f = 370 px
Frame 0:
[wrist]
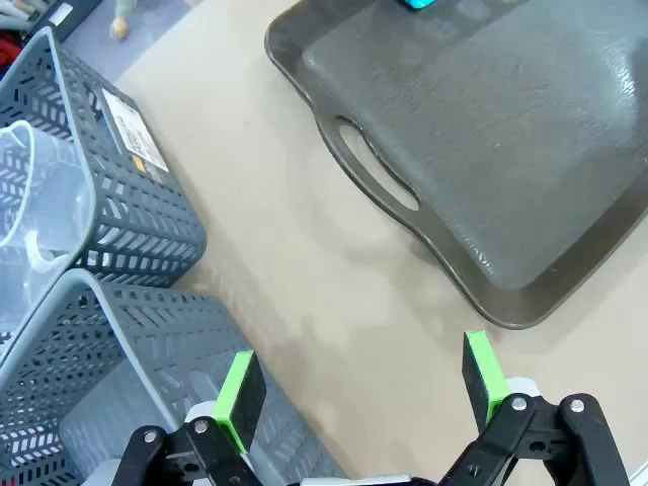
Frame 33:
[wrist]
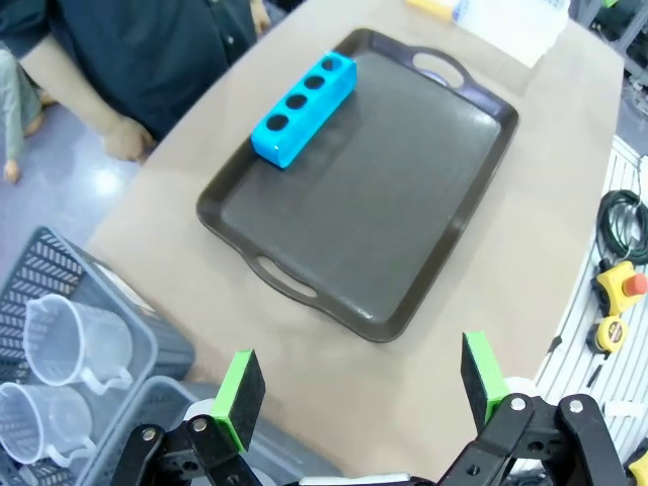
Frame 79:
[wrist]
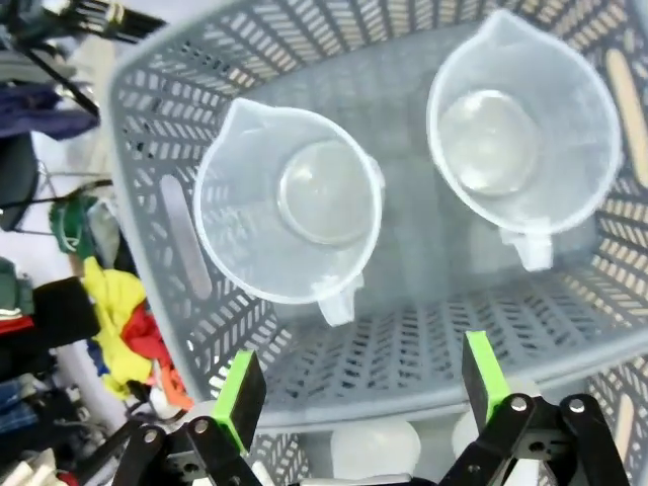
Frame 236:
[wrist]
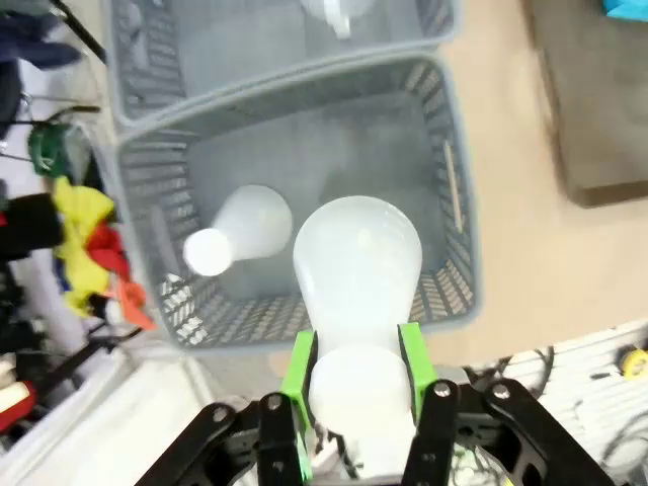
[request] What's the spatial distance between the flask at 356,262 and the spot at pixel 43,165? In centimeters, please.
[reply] 164.1 centimetres
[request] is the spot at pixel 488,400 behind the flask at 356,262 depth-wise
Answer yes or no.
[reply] No
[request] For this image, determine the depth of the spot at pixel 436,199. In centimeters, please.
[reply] 38.7 centimetres
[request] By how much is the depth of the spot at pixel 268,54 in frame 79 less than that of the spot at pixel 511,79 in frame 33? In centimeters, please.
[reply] 28.6 centimetres
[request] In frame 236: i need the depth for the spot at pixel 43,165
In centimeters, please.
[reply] 121.5 centimetres
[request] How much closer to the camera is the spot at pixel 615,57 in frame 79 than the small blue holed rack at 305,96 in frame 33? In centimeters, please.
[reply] 28.3 centimetres
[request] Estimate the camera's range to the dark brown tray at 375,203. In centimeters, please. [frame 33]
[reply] 45.0 centimetres
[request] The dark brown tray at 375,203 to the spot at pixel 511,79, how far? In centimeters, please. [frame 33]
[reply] 34.0 centimetres
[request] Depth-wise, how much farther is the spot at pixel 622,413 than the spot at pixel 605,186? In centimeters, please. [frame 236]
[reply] 21.4 centimetres
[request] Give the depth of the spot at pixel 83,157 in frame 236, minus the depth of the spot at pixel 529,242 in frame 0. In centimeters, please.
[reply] 103.1 centimetres
